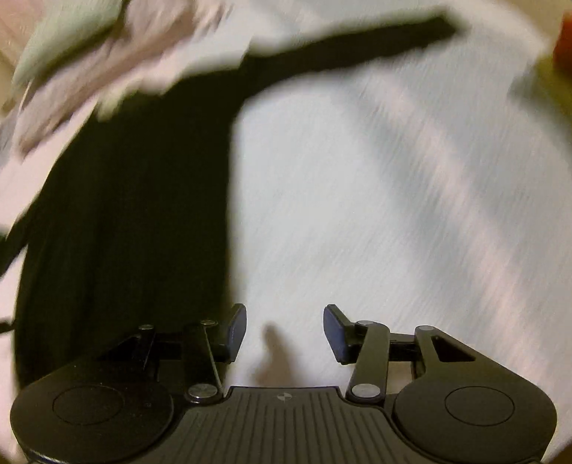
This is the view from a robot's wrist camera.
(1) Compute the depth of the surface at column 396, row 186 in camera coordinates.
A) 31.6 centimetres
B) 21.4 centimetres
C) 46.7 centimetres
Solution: B
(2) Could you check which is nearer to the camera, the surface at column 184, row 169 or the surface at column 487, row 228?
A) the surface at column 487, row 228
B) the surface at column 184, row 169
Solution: A
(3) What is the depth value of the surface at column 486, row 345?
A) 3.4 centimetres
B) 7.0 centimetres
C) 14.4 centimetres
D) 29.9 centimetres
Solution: C
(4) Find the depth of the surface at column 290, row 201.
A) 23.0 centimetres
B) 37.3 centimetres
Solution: A
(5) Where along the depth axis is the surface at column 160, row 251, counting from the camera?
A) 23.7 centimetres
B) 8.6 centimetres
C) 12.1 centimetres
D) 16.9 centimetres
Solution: A
